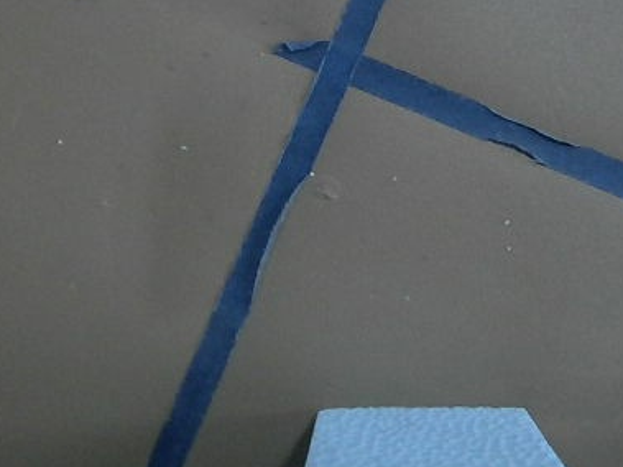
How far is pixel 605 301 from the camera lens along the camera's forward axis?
21.7cm

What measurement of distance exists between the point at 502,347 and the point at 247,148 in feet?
0.308

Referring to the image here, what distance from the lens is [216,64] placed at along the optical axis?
0.729 ft

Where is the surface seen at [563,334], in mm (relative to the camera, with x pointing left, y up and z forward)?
(-73, -29, 218)

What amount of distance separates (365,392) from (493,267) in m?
0.052

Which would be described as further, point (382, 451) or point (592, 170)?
point (592, 170)

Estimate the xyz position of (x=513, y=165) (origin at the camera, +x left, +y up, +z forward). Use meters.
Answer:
(-0.059, 0.020, 0.216)

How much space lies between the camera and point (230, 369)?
0.747 feet

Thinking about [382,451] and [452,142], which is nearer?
[382,451]

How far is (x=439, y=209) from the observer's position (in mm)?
219

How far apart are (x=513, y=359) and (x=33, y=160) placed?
151 mm

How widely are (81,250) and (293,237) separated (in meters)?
0.062

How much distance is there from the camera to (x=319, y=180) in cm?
22.2

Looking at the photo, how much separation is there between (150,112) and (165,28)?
0.082 ft

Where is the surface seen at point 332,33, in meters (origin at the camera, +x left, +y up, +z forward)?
(-0.006, 0.058, 0.219)

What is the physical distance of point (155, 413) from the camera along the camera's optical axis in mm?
230

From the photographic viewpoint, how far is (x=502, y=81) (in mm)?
215

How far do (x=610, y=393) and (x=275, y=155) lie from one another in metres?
0.120

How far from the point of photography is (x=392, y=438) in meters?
0.198

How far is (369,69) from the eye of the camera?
218mm
